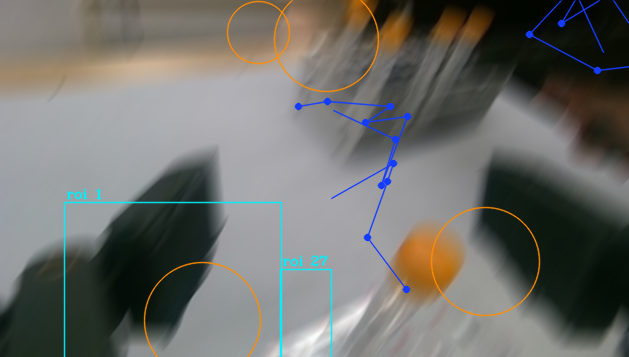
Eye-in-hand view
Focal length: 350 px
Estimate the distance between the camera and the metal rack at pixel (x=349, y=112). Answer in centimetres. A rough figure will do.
33
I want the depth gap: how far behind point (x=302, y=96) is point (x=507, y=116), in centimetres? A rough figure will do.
11
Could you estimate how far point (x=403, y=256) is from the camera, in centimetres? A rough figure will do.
12
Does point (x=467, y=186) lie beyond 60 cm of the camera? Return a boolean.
False
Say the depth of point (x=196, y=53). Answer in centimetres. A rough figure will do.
49
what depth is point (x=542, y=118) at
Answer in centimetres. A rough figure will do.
51
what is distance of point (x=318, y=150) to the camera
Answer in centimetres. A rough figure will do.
35
